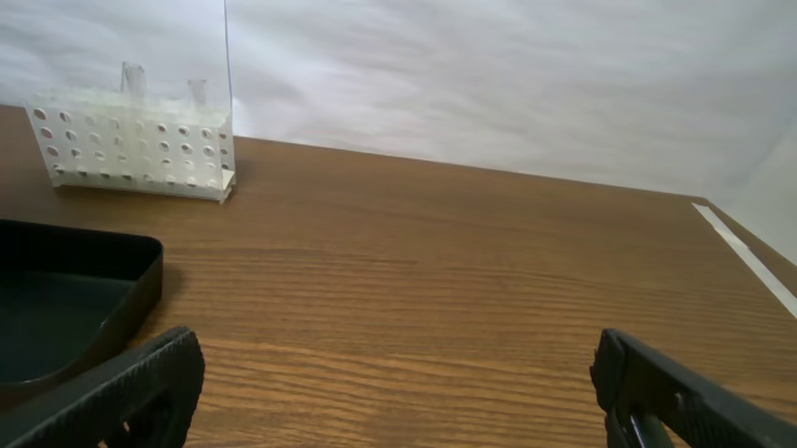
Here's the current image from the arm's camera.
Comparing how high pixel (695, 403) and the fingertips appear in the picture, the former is lower.
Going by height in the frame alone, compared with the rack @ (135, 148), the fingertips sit lower.
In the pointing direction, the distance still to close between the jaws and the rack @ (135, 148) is 30.6 cm.
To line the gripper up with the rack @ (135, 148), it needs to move 29.2 cm left.
